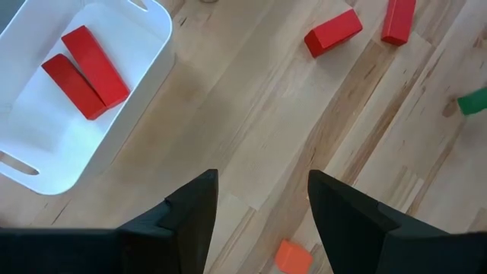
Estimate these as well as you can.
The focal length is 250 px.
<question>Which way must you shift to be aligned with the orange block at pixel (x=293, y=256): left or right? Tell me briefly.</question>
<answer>Hmm, right.</answer>
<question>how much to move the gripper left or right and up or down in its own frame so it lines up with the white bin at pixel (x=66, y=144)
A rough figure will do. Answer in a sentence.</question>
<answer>Shift 22 cm left and 5 cm down.</answer>
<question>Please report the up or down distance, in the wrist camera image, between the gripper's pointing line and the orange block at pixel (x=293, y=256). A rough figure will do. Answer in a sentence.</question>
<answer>Go 17 cm down.</answer>
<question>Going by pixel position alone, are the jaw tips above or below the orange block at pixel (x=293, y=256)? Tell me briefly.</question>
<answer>In the photo, the jaw tips are above the orange block at pixel (x=293, y=256).</answer>
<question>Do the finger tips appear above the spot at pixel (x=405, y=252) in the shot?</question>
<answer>Yes.</answer>
